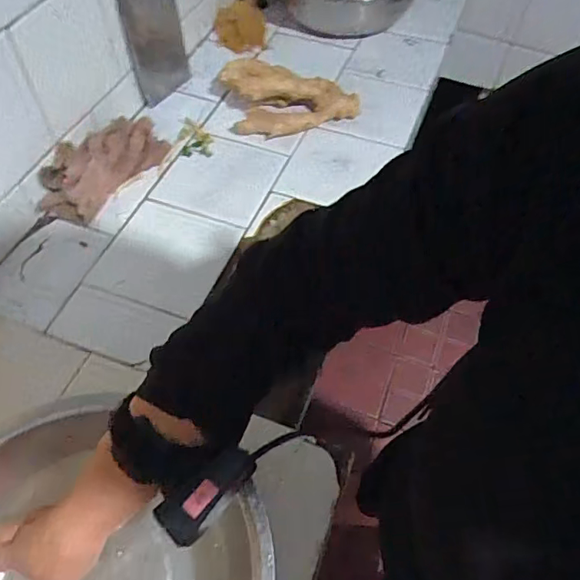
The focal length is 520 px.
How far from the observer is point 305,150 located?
74.4cm

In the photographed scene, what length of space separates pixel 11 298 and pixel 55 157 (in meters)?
0.18

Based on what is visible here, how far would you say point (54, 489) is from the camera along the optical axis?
486mm

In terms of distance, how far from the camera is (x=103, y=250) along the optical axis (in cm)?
66.0

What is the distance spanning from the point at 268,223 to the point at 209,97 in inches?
10.74

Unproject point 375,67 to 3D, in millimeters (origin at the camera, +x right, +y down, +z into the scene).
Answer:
(138, -361, 844)

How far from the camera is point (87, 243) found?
665 millimetres

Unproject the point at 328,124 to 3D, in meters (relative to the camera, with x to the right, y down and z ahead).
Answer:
(0.057, -0.244, 0.769)

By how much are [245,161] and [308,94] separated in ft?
0.47

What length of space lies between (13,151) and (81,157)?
0.275ft

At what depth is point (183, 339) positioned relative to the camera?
1.350 feet

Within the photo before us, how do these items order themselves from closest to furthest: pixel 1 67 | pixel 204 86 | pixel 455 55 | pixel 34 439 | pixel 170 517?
pixel 170 517
pixel 34 439
pixel 1 67
pixel 204 86
pixel 455 55

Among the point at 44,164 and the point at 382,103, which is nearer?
the point at 44,164

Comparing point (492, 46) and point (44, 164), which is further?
point (492, 46)

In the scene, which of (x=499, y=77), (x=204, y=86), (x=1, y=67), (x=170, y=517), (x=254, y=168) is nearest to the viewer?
(x=170, y=517)

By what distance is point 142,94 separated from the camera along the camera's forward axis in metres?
0.80

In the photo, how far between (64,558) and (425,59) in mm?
844

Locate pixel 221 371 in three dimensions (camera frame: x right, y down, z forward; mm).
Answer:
(-55, 66, 423)

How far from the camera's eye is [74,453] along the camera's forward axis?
1.642 feet

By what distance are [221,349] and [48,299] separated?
311 millimetres

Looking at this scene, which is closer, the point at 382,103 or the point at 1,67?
the point at 1,67

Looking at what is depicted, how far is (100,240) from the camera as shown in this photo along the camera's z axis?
2.185 ft

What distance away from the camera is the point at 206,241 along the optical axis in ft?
2.22
